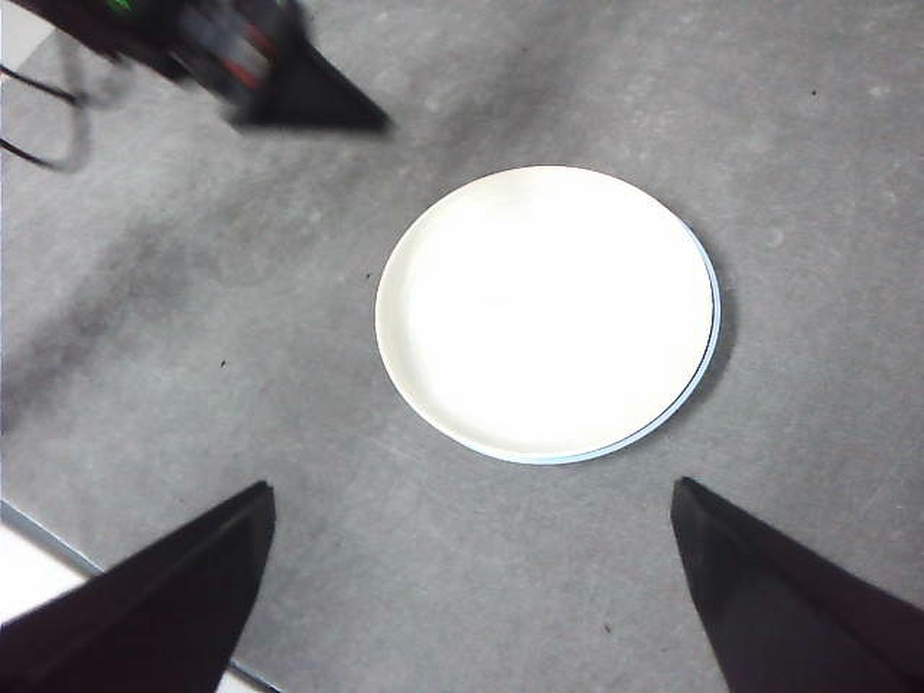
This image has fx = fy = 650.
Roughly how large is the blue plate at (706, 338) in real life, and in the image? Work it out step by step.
Real size ≈ 20.2 cm
Opposite edges: (469, 449), (624, 182)
Size in pixels = √((624 - 469)² + (449 - 182)²) = 309 px
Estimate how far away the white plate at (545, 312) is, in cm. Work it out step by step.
Real size ≈ 20.0 cm
Opposite edges: (453, 439), (640, 190)
Size in pixels = √((640 - 453)² + (439 - 190)²) = 311 px
Distance = focal length · real size / size in pixels = 650 · 20.0 / 311 = 41.8 cm
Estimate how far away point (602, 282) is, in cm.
42.3
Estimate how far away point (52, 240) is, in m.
0.574
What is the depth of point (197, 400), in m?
0.460
